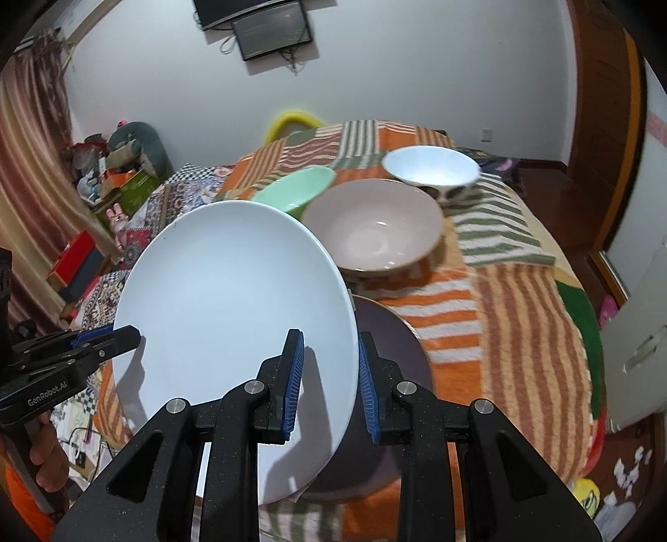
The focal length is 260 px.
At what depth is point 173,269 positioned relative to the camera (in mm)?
167

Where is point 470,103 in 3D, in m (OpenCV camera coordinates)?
(0.913, -1.099, 1.159)

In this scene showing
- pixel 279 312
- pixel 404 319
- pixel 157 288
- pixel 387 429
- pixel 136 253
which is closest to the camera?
pixel 387 429

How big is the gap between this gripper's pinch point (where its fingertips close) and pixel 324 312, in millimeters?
20

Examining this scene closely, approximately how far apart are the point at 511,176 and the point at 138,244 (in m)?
1.894

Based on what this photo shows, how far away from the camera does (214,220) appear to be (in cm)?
16.0

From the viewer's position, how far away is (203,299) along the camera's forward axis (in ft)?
0.524

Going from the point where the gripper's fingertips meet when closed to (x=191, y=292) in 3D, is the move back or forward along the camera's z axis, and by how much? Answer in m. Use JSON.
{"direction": "forward", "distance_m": 0.034}

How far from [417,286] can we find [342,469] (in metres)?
0.187

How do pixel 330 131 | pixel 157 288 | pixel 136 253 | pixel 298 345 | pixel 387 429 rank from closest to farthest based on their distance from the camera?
pixel 387 429 < pixel 298 345 < pixel 157 288 < pixel 330 131 < pixel 136 253

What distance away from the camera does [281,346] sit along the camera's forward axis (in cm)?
13.5

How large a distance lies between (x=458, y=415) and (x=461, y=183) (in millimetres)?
296

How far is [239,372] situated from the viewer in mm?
139

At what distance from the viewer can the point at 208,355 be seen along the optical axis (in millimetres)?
149

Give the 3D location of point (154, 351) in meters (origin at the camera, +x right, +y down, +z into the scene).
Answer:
(-0.126, 0.054, 0.153)

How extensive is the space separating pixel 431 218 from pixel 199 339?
25.4 cm

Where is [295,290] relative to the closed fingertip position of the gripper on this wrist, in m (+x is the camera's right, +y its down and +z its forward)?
(-0.017, -0.030, 0.007)

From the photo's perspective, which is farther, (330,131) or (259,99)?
(259,99)

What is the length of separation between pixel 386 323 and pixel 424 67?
5.169 feet

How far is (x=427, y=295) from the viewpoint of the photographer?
0.242 meters

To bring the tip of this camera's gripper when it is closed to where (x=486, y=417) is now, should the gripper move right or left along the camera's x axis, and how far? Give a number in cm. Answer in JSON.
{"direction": "right", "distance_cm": 4.7}

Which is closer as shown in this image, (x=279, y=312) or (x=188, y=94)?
(x=279, y=312)

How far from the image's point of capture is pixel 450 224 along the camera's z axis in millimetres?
296

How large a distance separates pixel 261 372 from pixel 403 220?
26.5 cm

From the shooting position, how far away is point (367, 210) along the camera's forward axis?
0.323 meters

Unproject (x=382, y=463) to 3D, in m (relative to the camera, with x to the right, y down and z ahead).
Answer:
(0.042, 0.140, 0.154)

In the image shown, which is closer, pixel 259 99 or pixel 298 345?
pixel 298 345
